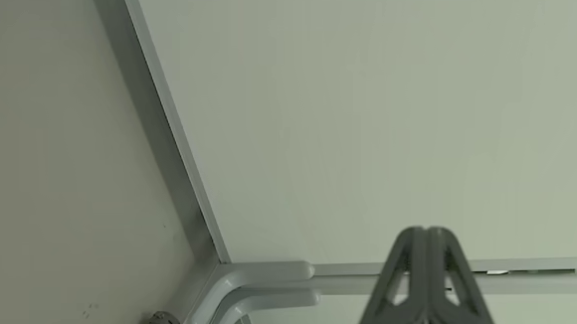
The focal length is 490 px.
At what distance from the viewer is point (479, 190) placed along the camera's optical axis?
815 mm

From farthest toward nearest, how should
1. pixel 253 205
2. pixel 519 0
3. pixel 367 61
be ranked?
pixel 253 205 > pixel 367 61 > pixel 519 0

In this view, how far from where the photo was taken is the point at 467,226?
0.843 metres

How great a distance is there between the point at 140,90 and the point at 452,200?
0.586m

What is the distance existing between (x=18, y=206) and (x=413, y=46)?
1.889 ft

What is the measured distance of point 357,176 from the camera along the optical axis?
866 millimetres

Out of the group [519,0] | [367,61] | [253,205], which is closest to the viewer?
[519,0]

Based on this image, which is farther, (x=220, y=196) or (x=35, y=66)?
(x=220, y=196)

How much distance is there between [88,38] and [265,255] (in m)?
0.463

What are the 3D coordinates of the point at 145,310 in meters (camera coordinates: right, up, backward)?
(-0.250, -0.265, -0.910)

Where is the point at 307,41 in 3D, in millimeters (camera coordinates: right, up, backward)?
(34, 180, -788)

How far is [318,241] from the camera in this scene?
948mm

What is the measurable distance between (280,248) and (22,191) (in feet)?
1.422

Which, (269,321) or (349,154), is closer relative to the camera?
(349,154)

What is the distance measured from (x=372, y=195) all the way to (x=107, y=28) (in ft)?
1.657

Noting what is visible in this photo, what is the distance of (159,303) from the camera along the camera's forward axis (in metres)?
0.949

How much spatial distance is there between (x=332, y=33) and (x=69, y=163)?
1.400ft

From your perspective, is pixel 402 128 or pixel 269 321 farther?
pixel 269 321

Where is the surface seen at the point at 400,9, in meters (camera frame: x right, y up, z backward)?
(0.163, 0.221, -0.732)

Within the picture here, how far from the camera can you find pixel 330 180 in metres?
0.884

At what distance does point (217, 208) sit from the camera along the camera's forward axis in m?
0.970

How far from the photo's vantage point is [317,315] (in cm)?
103.0

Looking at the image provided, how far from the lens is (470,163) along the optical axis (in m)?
0.799
